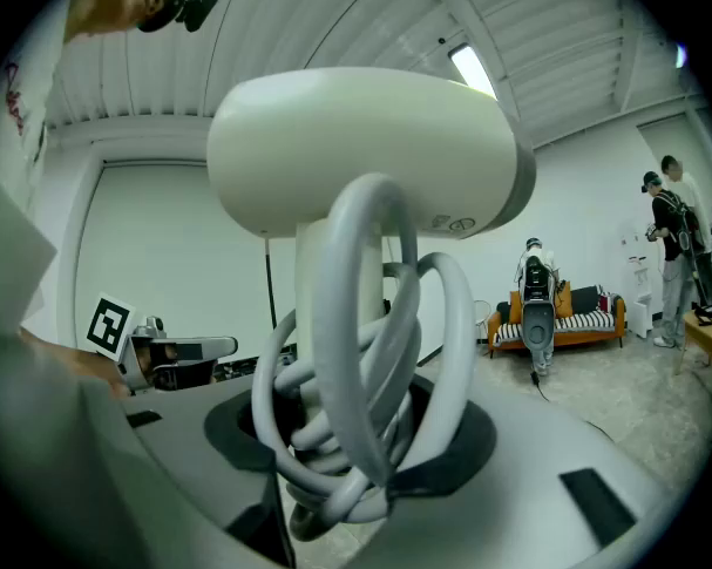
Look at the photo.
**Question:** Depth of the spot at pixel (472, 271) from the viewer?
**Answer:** Roughly 2.66 meters

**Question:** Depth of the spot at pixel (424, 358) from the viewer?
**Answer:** Roughly 2.39 meters

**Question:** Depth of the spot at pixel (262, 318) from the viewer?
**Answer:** Roughly 1.41 meters

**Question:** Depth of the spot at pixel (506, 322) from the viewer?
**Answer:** Roughly 2.14 meters

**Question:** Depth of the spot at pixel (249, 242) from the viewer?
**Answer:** Roughly 1.44 meters

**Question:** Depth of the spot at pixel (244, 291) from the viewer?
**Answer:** Roughly 1.36 meters

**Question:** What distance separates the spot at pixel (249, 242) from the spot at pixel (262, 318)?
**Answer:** Roughly 0.70 meters

